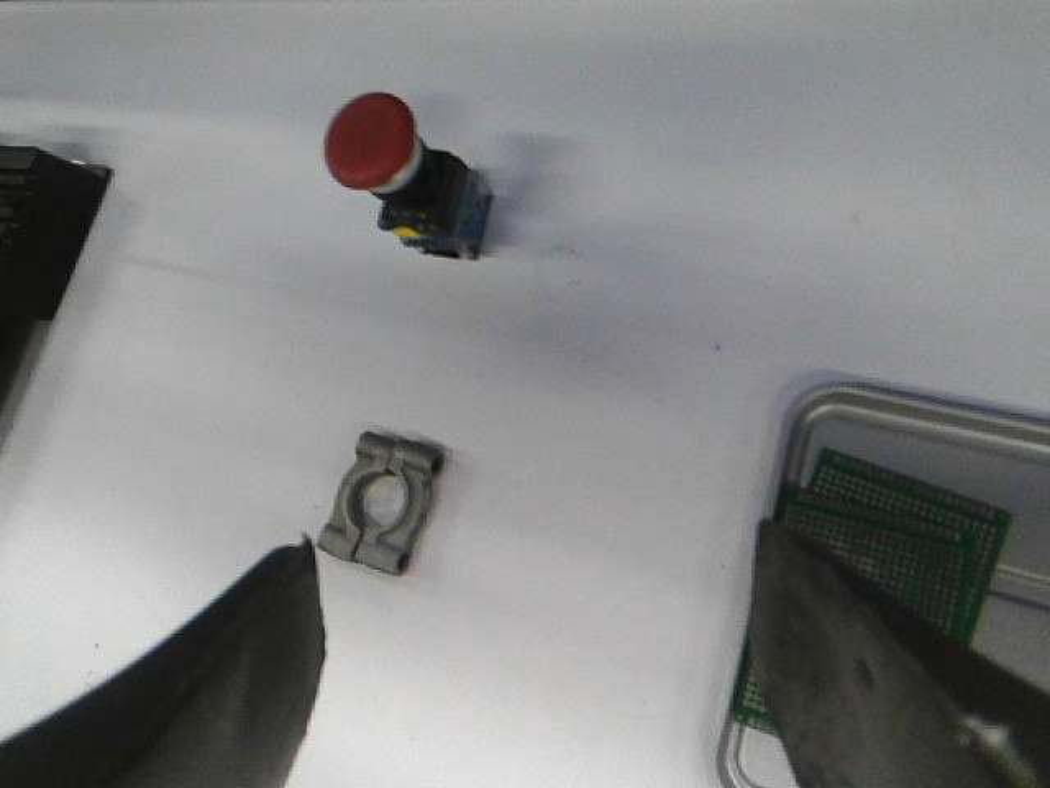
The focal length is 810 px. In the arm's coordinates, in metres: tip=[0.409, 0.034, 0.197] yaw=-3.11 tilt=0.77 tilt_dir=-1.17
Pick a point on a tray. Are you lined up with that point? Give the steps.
Tray: at (990, 455)
Where the gripper would land if lowered vertically: (716, 636)
Error right in the picture ≈ 0.093 m
Error up in the picture ≈ 0.054 m
Picture right, in the arm's axes = (cos(yaw), sin(yaw)) = (cos(-3.11), sin(-3.11)) = (-1.000, -0.032)
Picture up, in the arm's axes = (-sin(yaw), cos(yaw)) = (0.032, -1.000)
Move = error right × picture right + error up × picture up = 0.093 × (-1.000, -0.032) + 0.054 × (0.032, -1.000) = (-0.091, -0.057) m
Goal = tip + move = (0.409, 0.034) + (-0.091, -0.057) = (0.318, -0.023) m
Length of the move = √((-0.091)² + (-0.057)²) = 0.107 m
Lined up (within 0.02 m)? 0.107 ≥ 0.02, so no
